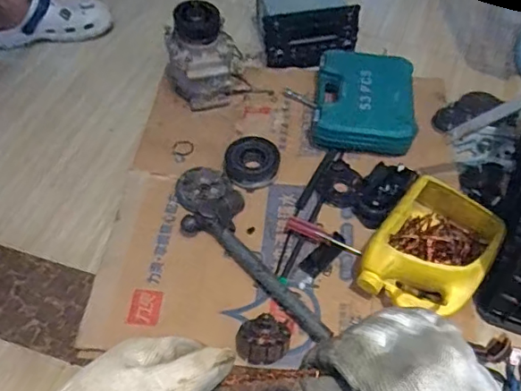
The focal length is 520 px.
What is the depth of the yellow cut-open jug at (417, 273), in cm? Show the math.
Edges: (461, 193), (394, 305)
Physical span ~ 21.4 cm
Span in the image = sqrt((461 - 394)**2 + (305 - 193)**2) = 131 px
Depth = focal length * physical span / span in the image = 520 * 21.4 / 131 = 84.9 cm
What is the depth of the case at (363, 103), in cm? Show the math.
Edges: (310, 124), (417, 124)
Physical span ~ 22.1 cm
Span in the image = 417 - 310 = 107 px
Depth = focal length * physical span / span in the image = 520 * 22.1 / 107 = 107.4 cm
